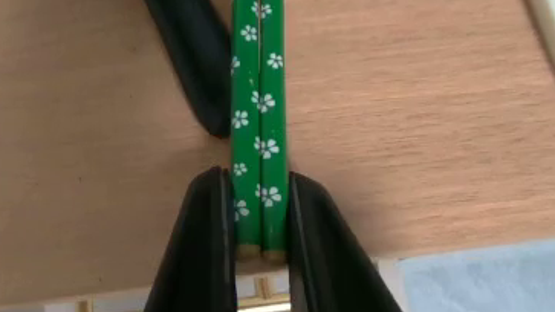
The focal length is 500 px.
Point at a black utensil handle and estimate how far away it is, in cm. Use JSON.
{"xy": [188, 23], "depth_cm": 13.0}
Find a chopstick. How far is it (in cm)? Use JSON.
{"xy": [271, 146], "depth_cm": 11.8}
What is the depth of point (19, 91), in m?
0.137
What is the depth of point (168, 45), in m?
0.133
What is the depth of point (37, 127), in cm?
13.4
